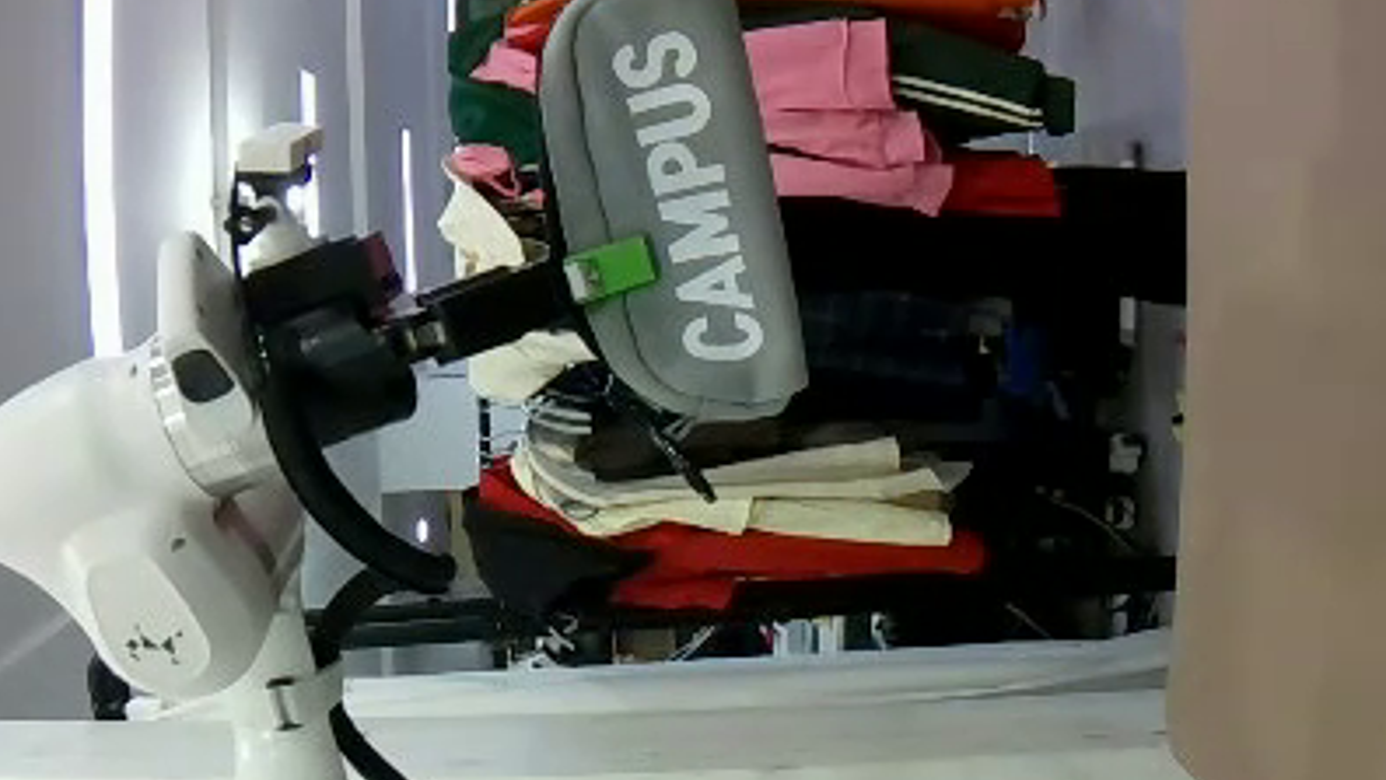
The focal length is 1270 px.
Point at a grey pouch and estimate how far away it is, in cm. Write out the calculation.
Location: (656, 148)
Endpoints: (561, 218), (767, 178)
Size in the image = sqrt((767 - 561)**2 + (218 - 178)**2) = 210 px
Real size ~ 9.4 cm
Distance = focal length * real size / size in the image = 1270 * 9.4 / 210 = 56.8 cm
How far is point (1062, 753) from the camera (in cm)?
188.1
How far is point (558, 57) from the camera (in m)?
0.528
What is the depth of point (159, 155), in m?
3.408
